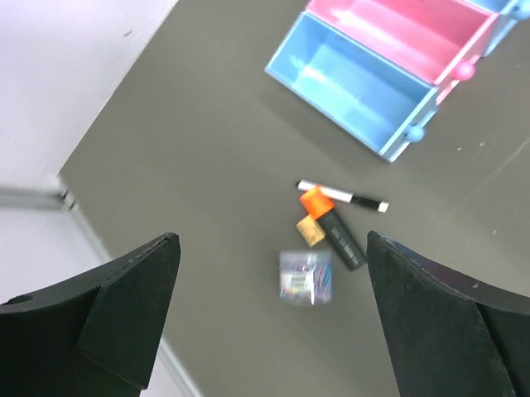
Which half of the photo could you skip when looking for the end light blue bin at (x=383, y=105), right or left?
left
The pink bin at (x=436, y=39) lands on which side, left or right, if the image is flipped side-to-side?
left
